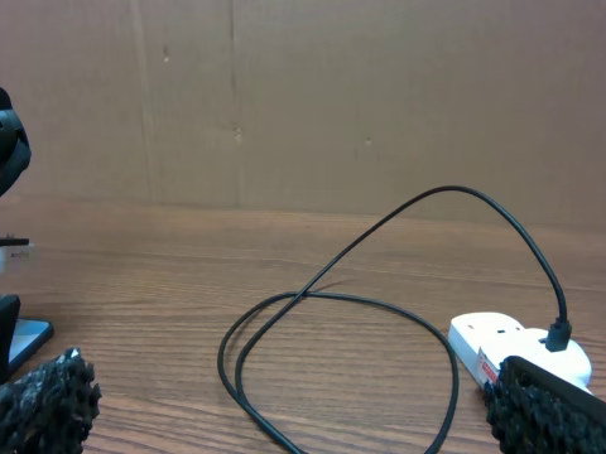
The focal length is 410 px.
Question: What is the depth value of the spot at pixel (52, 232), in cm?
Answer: 56.6 centimeters

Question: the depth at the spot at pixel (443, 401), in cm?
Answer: 31.5 centimeters

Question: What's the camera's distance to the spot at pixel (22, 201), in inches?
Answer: 26.4 inches

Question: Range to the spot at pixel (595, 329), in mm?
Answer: 392 millimeters

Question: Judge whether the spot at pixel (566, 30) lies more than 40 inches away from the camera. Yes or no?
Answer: No

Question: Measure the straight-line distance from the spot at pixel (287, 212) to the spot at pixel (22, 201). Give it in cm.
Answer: 44.4 centimeters

